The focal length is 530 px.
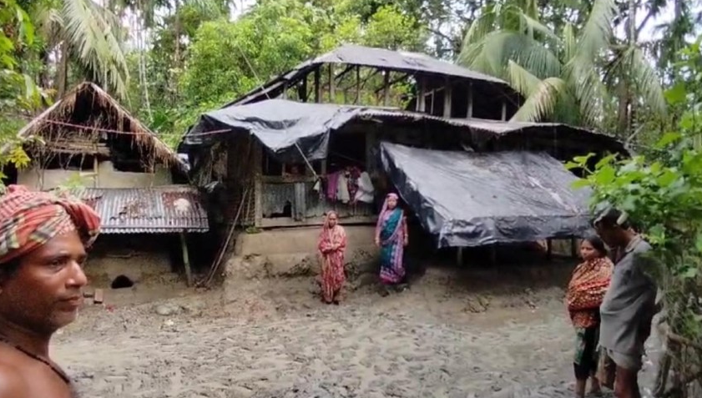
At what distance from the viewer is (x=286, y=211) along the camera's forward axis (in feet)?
35.5

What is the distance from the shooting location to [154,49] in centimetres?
2033

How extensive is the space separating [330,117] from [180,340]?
439 cm

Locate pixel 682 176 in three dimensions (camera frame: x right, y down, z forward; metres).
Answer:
(1.53, -0.10, 2.49)

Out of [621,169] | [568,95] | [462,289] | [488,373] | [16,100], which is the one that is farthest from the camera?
[568,95]

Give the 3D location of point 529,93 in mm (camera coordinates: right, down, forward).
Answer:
(4637, -2729, 13955)

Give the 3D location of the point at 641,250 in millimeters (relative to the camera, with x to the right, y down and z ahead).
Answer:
(1860, 332, 3440)

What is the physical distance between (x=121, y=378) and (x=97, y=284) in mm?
5793

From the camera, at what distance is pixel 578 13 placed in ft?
63.1

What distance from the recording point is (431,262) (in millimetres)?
10147

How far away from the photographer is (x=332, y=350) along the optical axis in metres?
6.93

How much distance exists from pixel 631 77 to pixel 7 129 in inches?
548

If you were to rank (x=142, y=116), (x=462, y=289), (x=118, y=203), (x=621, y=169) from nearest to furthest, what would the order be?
1. (x=621, y=169)
2. (x=462, y=289)
3. (x=118, y=203)
4. (x=142, y=116)

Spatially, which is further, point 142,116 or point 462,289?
point 142,116

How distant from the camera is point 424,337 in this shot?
24.7 feet

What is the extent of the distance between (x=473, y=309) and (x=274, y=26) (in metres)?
10.5

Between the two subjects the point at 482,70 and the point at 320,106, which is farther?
the point at 482,70

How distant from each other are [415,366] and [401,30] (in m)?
13.2

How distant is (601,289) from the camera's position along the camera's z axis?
14.6 feet

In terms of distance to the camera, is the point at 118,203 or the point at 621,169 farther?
the point at 118,203

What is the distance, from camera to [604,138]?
12.5 m

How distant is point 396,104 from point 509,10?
14.0 ft

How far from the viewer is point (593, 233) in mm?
4958
